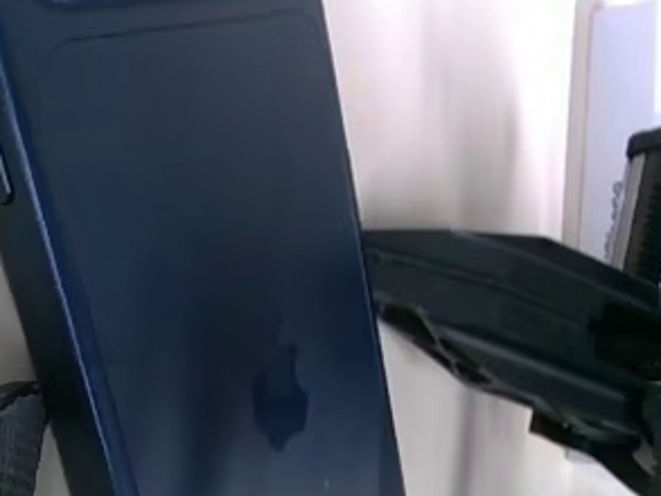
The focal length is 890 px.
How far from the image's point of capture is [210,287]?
0.366 feet

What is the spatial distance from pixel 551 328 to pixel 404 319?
27 millimetres

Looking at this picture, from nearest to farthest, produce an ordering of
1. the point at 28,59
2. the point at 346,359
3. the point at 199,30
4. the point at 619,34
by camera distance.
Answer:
the point at 28,59
the point at 199,30
the point at 346,359
the point at 619,34

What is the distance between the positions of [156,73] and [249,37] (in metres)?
0.020

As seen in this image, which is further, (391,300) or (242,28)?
(391,300)

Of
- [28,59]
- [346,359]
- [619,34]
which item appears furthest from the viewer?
[619,34]

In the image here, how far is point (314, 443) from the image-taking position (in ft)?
0.437

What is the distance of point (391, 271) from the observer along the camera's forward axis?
0.499 feet

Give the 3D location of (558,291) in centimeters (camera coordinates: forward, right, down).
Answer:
(16.6, 4.2, 0.8)

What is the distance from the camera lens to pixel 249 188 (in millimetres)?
120

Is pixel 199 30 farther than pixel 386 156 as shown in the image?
No

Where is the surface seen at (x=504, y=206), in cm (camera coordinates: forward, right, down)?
(24.3, 4.6, -1.1)

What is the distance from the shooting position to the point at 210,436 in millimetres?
110

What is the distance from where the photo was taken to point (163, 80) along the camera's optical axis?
0.345ft

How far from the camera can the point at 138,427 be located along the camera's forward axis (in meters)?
0.099

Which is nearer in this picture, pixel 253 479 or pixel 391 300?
pixel 253 479

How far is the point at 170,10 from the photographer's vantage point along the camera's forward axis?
0.349 ft

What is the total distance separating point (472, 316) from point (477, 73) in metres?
0.086

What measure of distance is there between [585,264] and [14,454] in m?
0.119

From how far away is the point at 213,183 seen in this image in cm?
11.3

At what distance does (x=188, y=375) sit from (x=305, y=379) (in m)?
0.028

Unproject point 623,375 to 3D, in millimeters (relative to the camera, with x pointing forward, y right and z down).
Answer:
(173, 56, 25)

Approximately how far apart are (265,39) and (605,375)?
93 mm
